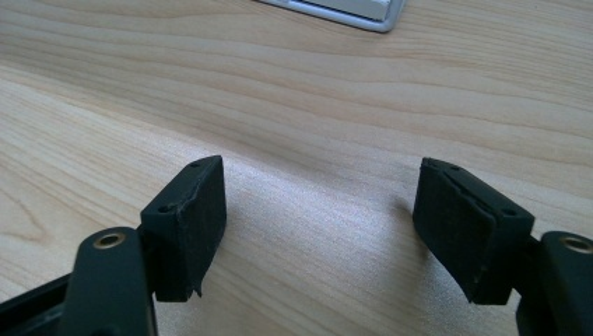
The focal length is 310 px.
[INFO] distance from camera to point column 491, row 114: 12.9 cm
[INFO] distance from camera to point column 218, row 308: 9.2 cm
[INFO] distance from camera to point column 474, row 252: 6.7 cm
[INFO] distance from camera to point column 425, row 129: 12.4 cm
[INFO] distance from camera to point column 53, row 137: 12.2 cm
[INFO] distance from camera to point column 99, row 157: 11.7 cm
